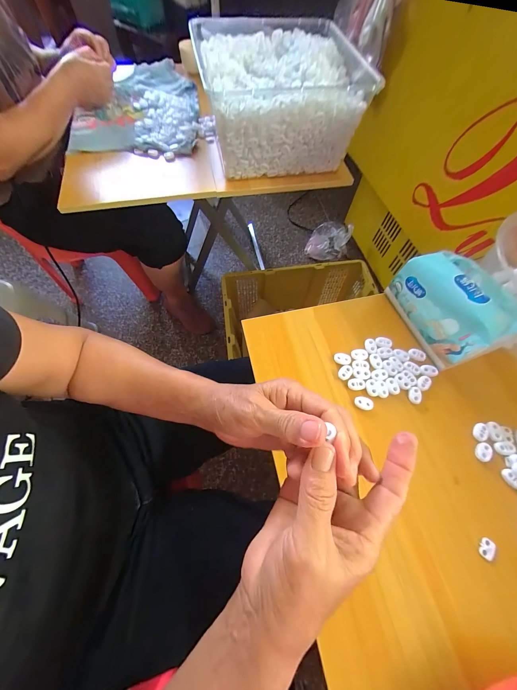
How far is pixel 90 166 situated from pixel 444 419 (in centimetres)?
81.0

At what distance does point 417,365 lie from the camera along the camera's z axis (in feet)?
1.075

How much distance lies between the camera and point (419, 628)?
22.2 cm

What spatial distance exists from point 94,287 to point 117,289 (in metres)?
0.110

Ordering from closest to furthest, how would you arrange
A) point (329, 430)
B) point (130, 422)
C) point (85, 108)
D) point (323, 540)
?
1. point (323, 540)
2. point (329, 430)
3. point (130, 422)
4. point (85, 108)

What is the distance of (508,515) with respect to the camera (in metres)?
0.261

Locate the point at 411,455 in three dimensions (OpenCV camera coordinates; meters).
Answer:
(0.114, 0.083, 0.179)

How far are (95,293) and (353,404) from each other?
1.112 meters

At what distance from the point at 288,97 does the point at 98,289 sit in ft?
3.213

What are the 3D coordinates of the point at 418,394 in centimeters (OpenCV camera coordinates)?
(20.7, 6.3, 31.0)

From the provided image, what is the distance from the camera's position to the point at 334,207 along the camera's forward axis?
118.5cm

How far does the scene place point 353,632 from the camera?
229 millimetres

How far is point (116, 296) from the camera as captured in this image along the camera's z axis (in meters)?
0.999

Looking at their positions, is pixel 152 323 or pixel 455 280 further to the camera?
pixel 152 323

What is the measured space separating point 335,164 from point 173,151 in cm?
35.1

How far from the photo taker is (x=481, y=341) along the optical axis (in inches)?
10.98

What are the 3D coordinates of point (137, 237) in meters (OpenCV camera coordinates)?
(-0.294, -0.262, 0.585)

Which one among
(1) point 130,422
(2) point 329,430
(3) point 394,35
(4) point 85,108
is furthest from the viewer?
(3) point 394,35

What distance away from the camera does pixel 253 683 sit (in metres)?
0.141

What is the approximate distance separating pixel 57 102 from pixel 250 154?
0.508 meters

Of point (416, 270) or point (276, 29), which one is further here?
point (276, 29)

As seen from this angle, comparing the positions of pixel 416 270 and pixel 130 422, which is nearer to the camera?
pixel 416 270

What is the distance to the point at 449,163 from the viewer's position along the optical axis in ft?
1.886
